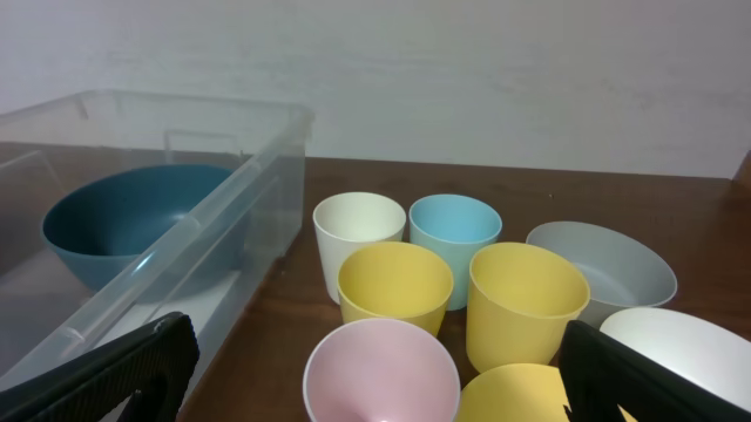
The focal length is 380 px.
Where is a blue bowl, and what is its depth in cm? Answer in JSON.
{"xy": [110, 218], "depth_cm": 36.2}
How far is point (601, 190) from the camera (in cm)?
54.7
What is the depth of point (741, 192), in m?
0.549
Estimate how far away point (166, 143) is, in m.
0.428
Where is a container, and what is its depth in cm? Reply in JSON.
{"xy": [92, 135], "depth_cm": 41.9}
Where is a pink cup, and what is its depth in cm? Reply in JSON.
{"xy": [381, 375], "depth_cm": 23.0}
